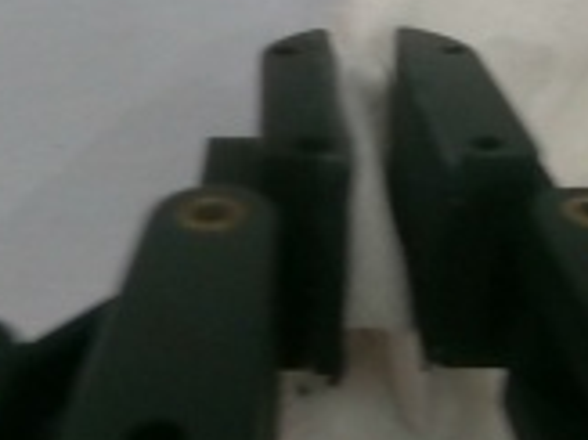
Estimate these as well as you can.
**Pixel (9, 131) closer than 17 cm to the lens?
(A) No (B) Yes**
B

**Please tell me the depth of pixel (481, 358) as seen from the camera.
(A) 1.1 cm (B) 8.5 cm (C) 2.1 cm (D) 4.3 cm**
B

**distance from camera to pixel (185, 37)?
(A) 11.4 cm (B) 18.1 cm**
A

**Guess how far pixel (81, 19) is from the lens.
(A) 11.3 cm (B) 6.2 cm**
A

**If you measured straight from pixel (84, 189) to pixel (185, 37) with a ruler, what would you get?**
2.7 cm

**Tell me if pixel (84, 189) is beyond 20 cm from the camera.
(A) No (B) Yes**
A

